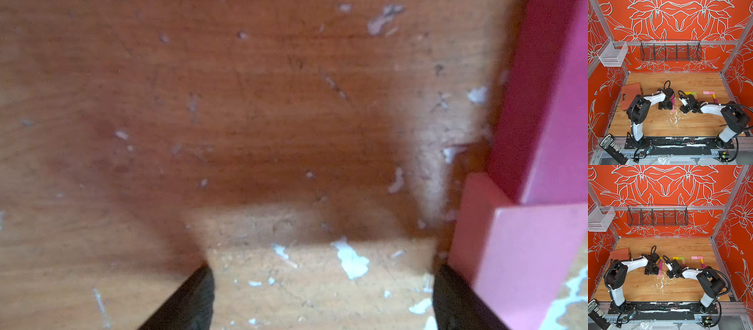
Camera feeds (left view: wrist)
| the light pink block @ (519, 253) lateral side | right |
